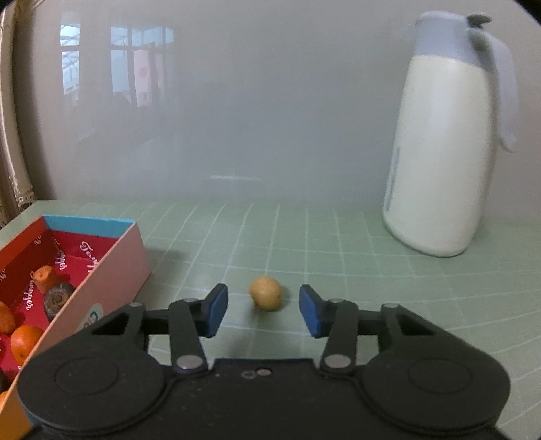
The picture puts the red-lined cardboard box located at (x=112, y=257) at a depth of 16.4 cm.
Relative to the camera, point (x=444, y=207) sits at a depth of 20.4 cm.
The range from the camera to the green grid tablecloth located at (x=338, y=264) is 23.4 cm.
Behind the small round tan fruit located at (x=265, y=292), at a greater camera distance, sits point (x=166, y=283), by 3.7 cm.
Between the tall cream jug located at (x=443, y=142) and the green grid tablecloth located at (x=338, y=264), the distance is 15.7 cm.
Point (x=365, y=304) lies at roughly 19.0 cm from the camera.
The depth of the tall cream jug located at (x=443, y=142) is 18.0 cm.
